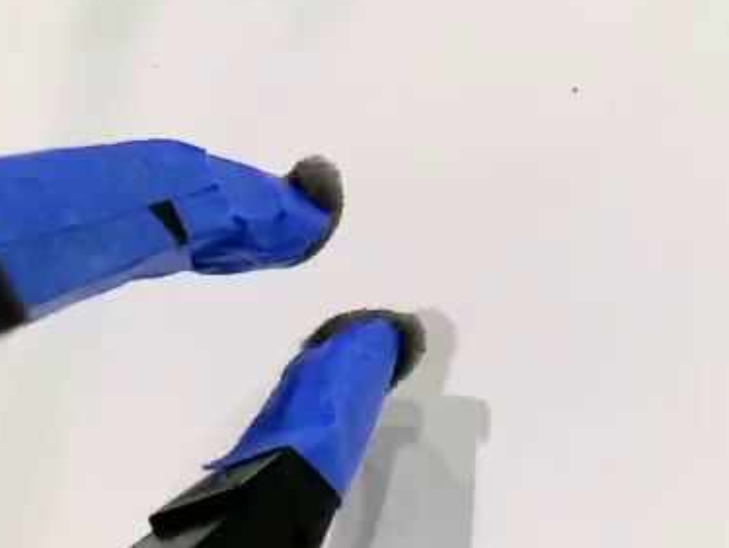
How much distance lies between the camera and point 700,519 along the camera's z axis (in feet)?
0.415

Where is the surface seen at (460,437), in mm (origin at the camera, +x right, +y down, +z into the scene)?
(16, 28, 148)

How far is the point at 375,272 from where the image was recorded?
0.163 metres

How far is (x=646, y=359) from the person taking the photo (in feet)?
0.441

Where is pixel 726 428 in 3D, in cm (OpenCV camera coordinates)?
(5.3, 2.3, 12.7)

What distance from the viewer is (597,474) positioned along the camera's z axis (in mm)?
135

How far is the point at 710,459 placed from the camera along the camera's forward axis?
0.416 ft

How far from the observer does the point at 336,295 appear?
16.7 cm

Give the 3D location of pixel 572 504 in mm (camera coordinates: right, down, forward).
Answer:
(32, 36, 137)

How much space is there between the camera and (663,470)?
0.130m

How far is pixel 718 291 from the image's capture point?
0.130 meters

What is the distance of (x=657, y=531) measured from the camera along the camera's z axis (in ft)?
0.424

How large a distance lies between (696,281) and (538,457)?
0.038 meters

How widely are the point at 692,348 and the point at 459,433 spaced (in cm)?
4.1

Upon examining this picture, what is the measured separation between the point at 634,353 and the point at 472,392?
0.093 ft
